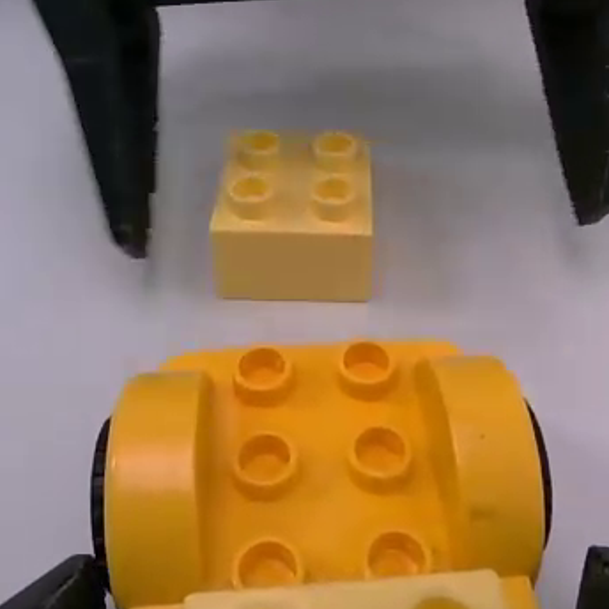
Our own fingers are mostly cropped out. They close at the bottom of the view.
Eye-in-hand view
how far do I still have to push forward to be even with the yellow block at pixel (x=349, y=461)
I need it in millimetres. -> About 10 mm, forward only.
